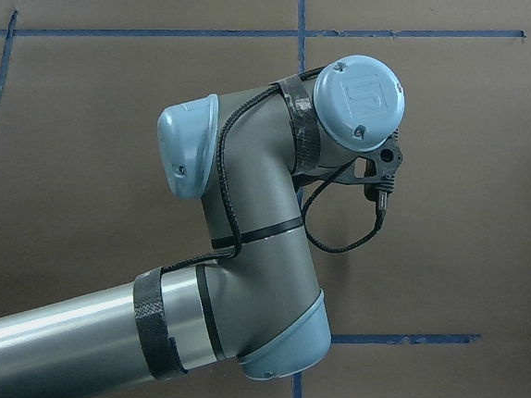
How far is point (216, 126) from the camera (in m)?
0.49
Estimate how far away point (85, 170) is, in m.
0.82
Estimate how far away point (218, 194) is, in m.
0.50
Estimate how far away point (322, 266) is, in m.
0.79
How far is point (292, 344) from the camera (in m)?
0.48
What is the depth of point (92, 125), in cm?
85.2
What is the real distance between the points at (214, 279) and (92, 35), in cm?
52.1
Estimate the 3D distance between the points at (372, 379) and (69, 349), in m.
0.39
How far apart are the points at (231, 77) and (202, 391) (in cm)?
39.0
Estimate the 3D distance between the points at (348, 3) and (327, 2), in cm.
2.9
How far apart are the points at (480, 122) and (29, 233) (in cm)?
58.9
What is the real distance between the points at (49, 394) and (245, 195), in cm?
19.6
